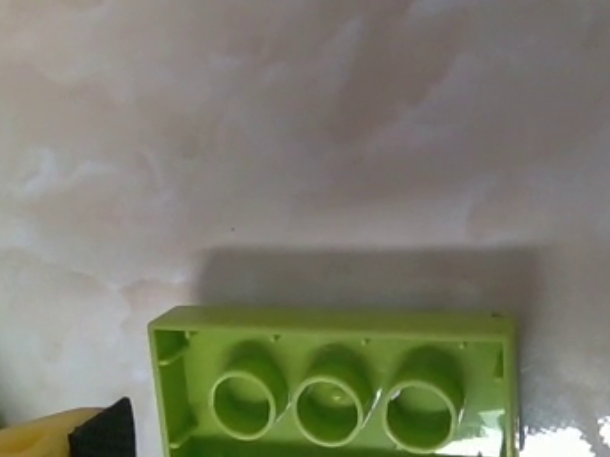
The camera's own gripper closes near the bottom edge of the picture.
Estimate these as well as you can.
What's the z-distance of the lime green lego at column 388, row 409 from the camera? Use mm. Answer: ~122 mm
